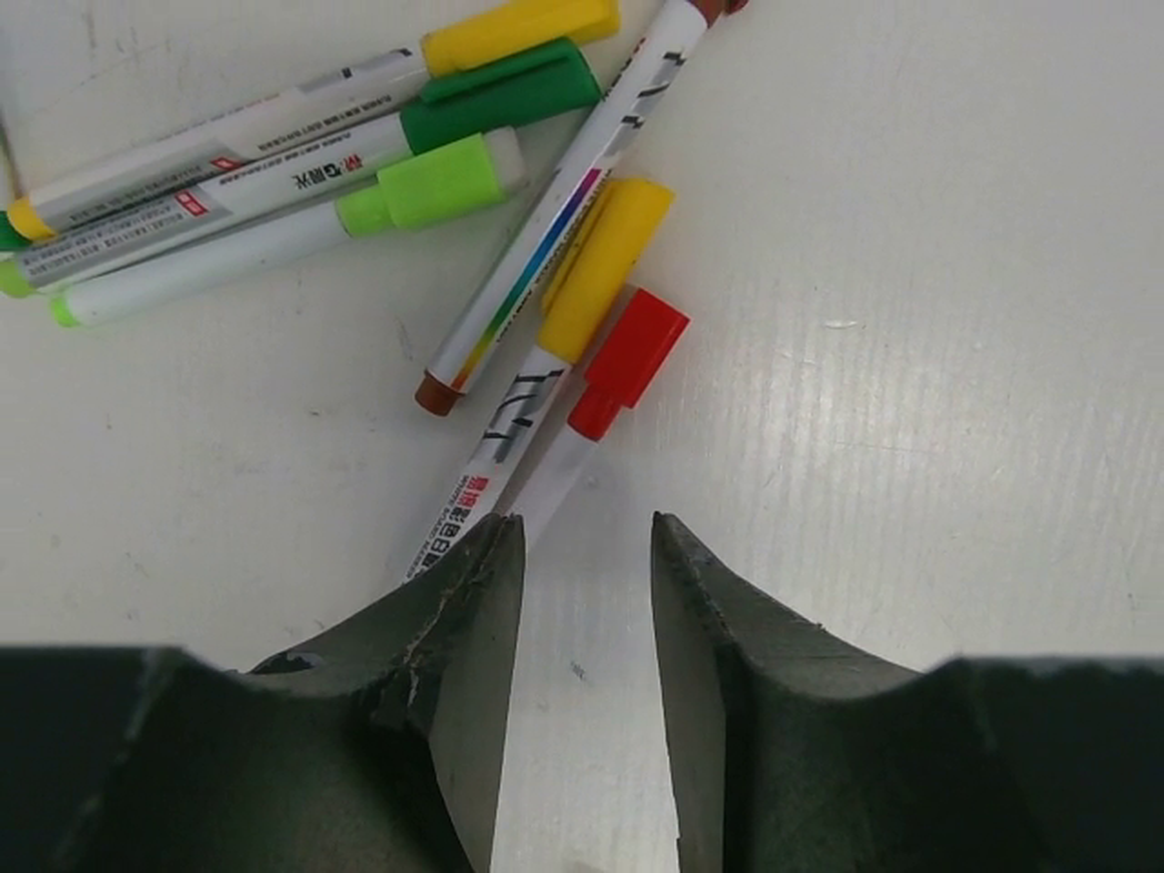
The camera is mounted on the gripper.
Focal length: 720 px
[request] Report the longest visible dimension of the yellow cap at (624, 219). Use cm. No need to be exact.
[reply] 4cm
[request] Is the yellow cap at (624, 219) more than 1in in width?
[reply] Nope
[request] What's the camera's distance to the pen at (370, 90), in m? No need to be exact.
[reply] 0.15m
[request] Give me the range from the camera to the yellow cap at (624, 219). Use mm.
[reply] 149mm
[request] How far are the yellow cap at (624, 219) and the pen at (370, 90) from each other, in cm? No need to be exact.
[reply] 6cm
